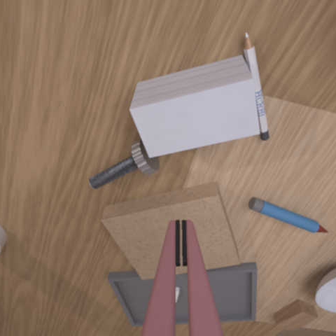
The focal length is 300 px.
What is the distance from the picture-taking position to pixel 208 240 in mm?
389

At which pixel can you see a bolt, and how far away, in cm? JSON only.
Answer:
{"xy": [127, 166], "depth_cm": 32.2}

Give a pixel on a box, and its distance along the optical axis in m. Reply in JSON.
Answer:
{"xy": [152, 219], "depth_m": 0.369}

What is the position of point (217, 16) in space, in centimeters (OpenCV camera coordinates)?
(4.2, -12.7, 25.1)

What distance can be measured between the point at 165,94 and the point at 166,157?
108 mm

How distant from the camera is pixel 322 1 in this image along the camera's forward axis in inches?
9.46

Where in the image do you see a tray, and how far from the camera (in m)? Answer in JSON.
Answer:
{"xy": [224, 284], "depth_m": 0.494}

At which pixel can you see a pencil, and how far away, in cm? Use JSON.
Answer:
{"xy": [258, 86], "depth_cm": 27.6}

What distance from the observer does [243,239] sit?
16.74 inches

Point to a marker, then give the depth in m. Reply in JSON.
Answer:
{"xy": [285, 215], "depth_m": 0.372}

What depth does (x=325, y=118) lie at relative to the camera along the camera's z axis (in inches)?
11.92

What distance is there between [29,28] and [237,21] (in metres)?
0.179

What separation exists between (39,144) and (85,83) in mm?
97

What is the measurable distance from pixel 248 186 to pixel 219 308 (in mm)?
294

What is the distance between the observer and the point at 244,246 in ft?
1.430

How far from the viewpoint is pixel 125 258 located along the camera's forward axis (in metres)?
0.467

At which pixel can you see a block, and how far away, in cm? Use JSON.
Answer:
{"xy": [196, 107], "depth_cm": 24.1}

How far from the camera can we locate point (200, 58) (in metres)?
0.273

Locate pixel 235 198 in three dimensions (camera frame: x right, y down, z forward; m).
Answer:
(0.085, 0.039, 0.377)

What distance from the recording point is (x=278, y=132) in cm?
31.5
